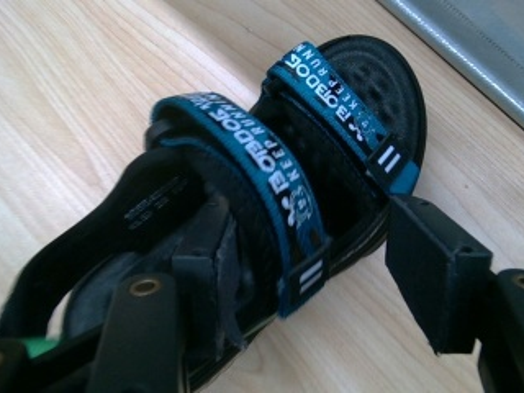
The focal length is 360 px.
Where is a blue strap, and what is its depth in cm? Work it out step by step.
Pixel: (305, 72)
Edges: (284, 55), (413, 184)
Apparent size = sqrt((413 - 284)**2 + (184 - 55)**2) = 182 px
True size ~ 5.9 cm
Depth = focal length * true size / apparent size = 360 * 5.9 / 182 = 11.7 cm
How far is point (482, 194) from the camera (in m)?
0.18
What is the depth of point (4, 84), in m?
0.18
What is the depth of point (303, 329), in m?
0.17
